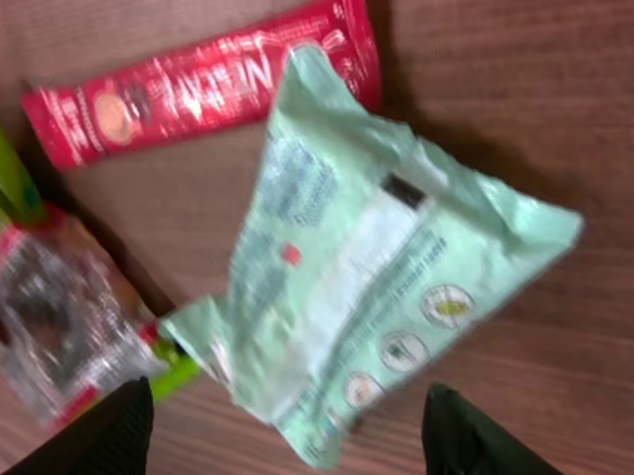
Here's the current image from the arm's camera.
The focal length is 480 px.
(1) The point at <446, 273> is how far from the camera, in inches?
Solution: approx. 4.8 inches
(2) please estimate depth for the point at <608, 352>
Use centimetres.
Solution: approx. 14.0 centimetres
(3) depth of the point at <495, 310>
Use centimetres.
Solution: approx. 15.0 centimetres
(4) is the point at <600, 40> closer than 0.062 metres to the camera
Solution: no
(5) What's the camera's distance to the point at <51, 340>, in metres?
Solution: approx. 0.214 metres
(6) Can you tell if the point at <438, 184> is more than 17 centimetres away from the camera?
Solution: no
